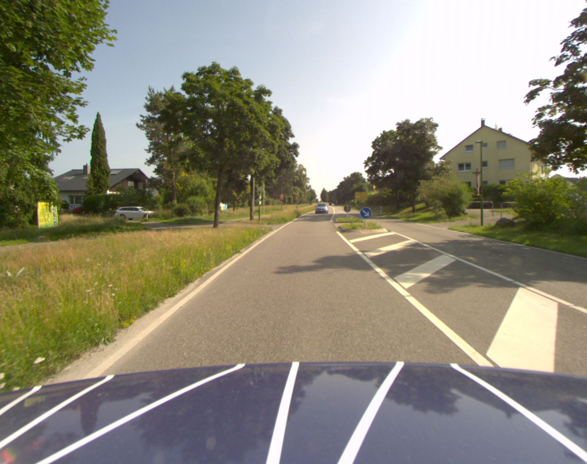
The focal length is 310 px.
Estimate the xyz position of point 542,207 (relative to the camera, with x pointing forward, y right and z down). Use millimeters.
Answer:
(13777, 11219, -1136)

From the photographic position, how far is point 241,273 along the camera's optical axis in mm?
7723

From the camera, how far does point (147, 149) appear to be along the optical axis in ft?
127

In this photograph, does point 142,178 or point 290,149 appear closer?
point 290,149

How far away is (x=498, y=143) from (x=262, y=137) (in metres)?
38.8

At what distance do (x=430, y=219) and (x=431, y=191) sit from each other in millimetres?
2258

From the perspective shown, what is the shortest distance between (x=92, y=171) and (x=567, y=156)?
48083 millimetres

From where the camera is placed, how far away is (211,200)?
4069cm

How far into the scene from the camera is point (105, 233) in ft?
54.3

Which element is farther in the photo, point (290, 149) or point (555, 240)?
point (290, 149)

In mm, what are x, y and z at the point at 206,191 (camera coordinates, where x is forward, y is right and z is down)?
(35385, -9956, -4743)

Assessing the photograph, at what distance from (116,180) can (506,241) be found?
4986 cm

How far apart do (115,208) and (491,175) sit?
5019 centimetres

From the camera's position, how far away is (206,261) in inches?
313

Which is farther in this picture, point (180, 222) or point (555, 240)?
point (180, 222)

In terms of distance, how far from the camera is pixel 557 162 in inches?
426

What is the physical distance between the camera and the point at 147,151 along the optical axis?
39.6 metres

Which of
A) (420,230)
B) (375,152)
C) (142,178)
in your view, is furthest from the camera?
(142,178)

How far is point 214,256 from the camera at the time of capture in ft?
28.9

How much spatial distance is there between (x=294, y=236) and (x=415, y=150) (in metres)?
18.6

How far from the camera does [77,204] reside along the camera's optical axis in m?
44.7

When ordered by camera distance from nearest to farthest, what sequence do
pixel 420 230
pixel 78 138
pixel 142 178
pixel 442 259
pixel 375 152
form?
pixel 78 138, pixel 442 259, pixel 420 230, pixel 375 152, pixel 142 178

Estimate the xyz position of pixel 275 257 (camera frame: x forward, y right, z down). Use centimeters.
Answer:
(989, -56, 77)
